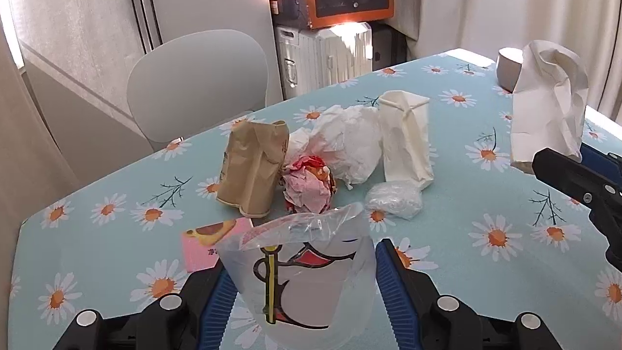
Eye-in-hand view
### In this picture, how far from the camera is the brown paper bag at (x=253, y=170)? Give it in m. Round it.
The camera is 0.25 metres from the brown paper bag at (x=253, y=170).

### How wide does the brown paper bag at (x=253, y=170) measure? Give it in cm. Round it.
5 centimetres or so.

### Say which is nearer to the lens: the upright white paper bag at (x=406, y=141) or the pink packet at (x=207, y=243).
The nearer one is the pink packet.

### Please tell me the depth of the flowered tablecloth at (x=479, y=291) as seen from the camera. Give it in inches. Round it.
Around 8 inches.

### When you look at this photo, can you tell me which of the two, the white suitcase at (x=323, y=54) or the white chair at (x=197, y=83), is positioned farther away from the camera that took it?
It would be the white suitcase.

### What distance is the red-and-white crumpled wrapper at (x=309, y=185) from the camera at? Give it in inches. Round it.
Around 10 inches.

